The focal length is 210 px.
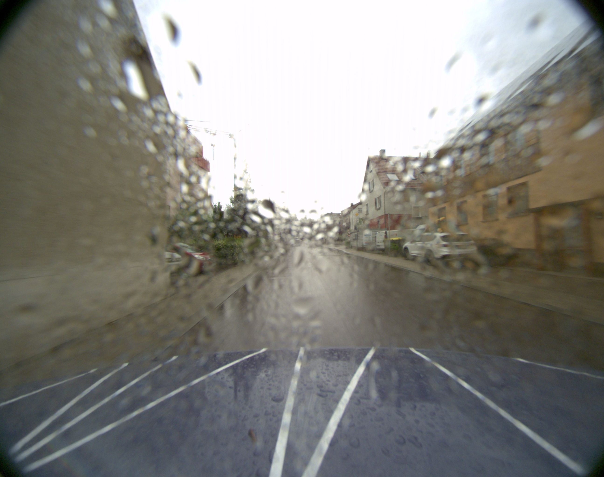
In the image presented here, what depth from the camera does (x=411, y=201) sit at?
24.4 metres

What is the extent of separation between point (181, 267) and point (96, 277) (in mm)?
4091

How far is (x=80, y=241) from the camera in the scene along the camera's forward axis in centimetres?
349

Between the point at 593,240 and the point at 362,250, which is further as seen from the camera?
the point at 362,250

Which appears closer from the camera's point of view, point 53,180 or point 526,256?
point 53,180

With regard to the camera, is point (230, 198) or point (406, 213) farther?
point (230, 198)

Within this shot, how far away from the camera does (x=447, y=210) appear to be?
13.9 m

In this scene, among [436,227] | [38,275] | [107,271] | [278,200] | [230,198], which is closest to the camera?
[38,275]

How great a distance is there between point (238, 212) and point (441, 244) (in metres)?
23.2

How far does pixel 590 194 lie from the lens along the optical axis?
670 centimetres

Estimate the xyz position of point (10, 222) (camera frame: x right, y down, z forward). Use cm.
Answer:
(-366, -23, 265)

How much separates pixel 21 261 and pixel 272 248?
25.5 m

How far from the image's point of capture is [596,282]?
645cm

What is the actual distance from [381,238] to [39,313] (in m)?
18.8

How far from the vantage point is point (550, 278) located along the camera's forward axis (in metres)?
7.23

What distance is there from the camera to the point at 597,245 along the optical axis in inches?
257

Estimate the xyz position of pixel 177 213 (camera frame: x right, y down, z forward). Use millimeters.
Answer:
(-10315, -2207, 17413)

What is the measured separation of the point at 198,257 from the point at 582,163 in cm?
1456

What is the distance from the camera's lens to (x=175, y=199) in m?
17.2

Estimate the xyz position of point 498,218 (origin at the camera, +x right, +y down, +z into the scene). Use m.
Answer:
(9.17, -1.04, 9.95)

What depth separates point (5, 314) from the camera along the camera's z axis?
101 inches

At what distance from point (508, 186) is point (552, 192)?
6.29 ft

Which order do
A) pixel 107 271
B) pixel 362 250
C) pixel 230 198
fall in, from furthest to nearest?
pixel 230 198
pixel 362 250
pixel 107 271
